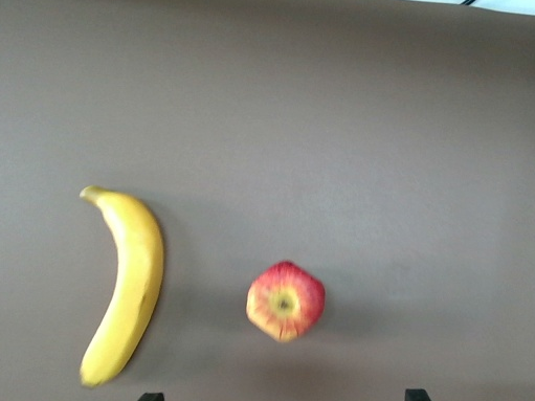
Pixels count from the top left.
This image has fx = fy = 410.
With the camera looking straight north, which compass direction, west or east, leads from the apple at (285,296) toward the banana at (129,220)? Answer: west
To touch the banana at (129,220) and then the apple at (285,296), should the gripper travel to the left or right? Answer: right
